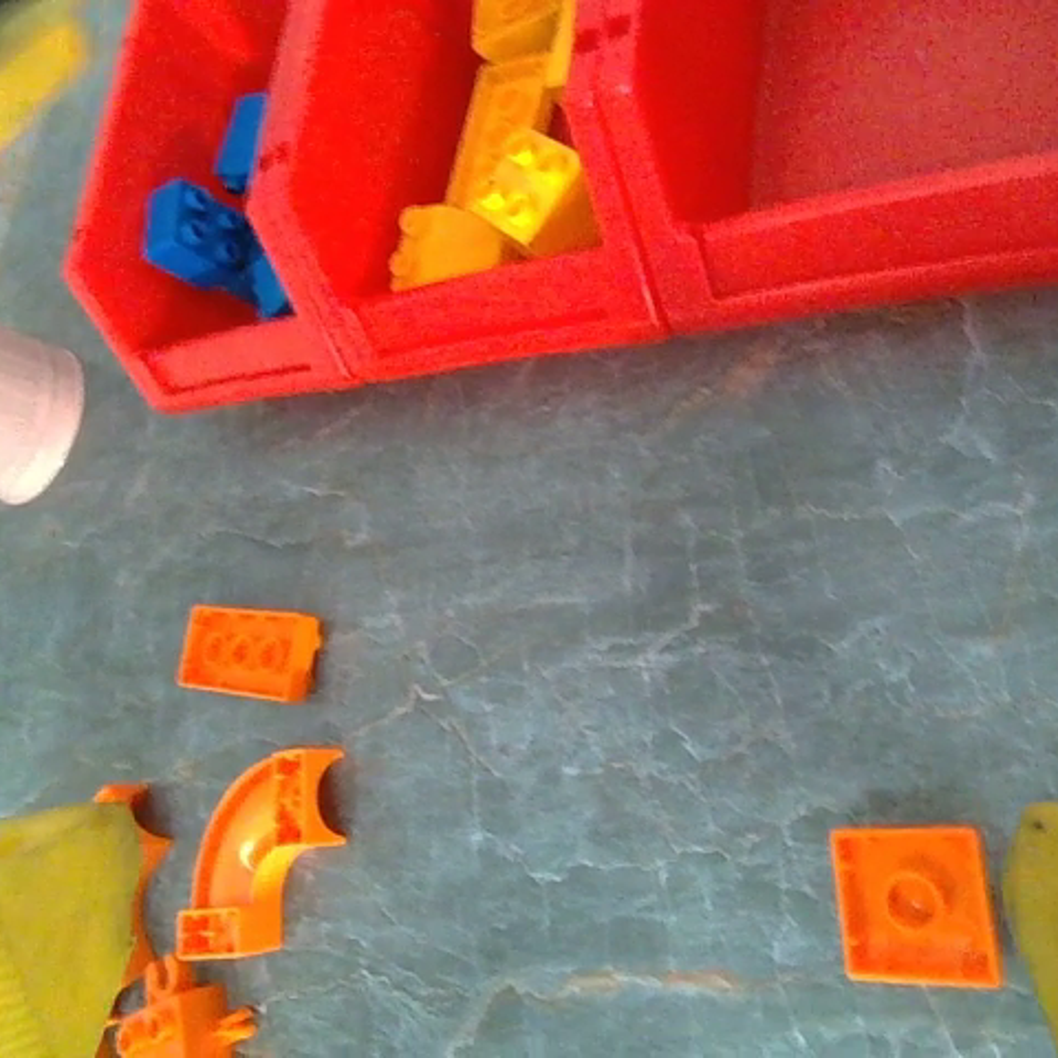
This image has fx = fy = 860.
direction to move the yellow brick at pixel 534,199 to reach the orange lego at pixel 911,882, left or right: right
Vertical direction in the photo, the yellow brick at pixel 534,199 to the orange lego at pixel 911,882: down.
